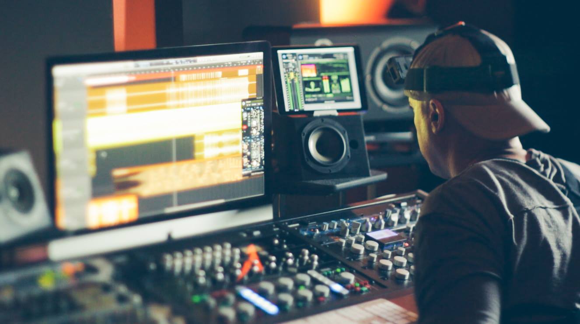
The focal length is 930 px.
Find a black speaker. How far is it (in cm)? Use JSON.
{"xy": [373, 58], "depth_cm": 254.6}
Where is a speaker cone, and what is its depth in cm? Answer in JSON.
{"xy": [382, 77], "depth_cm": 256.1}
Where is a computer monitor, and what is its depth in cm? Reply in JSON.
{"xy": [158, 134], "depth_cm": 184.2}
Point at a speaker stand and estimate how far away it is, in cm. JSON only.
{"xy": [326, 184], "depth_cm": 218.6}
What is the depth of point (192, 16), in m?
2.39
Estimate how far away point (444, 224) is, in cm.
164.8
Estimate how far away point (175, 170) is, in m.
1.87
